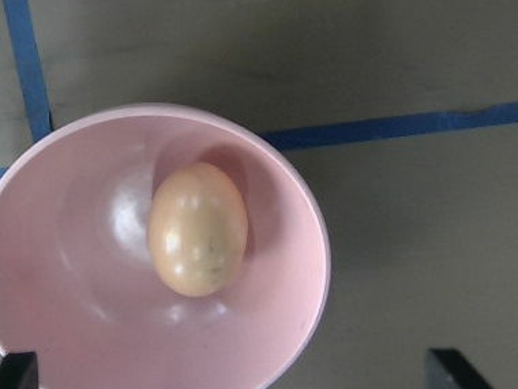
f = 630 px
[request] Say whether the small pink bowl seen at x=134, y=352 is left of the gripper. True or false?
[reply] True.
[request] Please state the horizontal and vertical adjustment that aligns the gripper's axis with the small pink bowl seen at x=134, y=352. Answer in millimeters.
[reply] Move 32 mm to the left and 47 mm down.
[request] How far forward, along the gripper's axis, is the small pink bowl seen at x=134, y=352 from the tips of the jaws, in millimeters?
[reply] Something like 110 mm.
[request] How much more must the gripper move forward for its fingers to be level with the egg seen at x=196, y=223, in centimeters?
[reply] 9.6 cm or so.
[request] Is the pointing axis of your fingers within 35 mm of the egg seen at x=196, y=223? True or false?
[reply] True.
